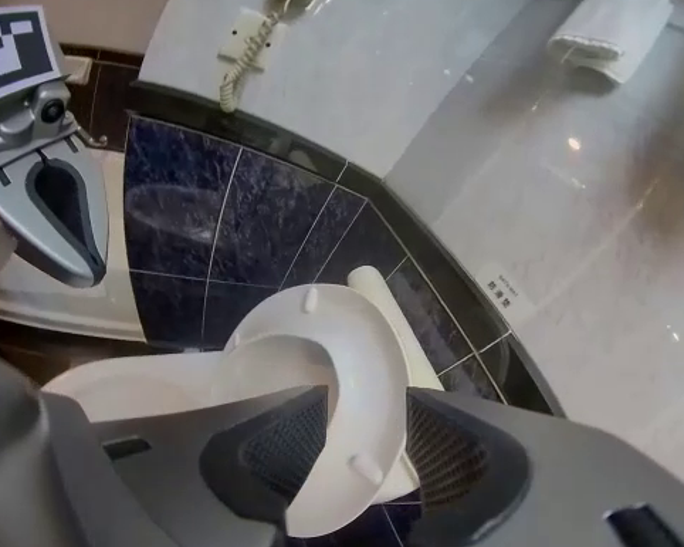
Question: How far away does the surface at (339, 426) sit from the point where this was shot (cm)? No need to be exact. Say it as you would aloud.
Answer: Eighteen centimetres.

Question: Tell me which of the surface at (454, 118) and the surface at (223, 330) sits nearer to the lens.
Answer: The surface at (454, 118).

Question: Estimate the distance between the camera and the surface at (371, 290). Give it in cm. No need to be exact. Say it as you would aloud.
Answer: Forty-two centimetres.

